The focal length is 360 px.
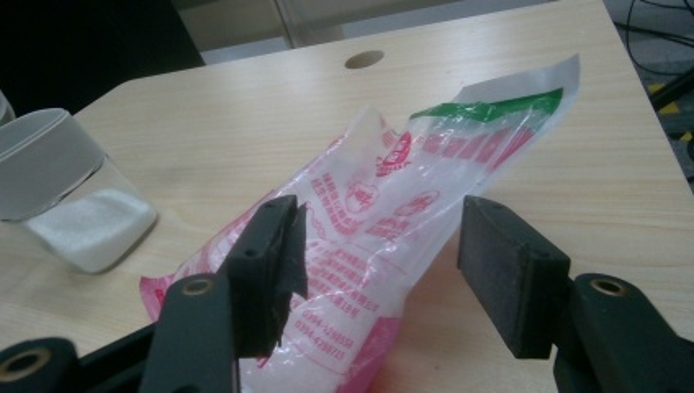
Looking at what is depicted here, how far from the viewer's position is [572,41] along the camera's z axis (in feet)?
1.059

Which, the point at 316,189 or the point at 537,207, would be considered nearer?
the point at 316,189

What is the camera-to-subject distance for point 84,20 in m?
1.074

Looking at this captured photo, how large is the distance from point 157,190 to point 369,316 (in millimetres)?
290

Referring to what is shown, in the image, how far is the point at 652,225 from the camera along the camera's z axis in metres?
0.173

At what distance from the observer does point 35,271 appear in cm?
30.1

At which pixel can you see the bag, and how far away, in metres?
[393, 221], 0.143 metres

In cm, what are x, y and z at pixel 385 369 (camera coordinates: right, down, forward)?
(1.8, 7.8, 16.0)

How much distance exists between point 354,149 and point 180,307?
132 mm

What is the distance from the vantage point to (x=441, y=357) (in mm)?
156

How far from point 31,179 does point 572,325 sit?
284 millimetres

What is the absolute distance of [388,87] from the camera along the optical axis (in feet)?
1.182

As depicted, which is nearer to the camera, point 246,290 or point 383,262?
point 246,290

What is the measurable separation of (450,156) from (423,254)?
0.194 feet

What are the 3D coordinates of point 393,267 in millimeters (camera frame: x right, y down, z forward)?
(17, 26, 128)

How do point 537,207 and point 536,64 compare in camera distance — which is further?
point 536,64

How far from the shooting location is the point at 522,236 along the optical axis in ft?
0.250

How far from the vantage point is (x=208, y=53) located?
1.964 meters
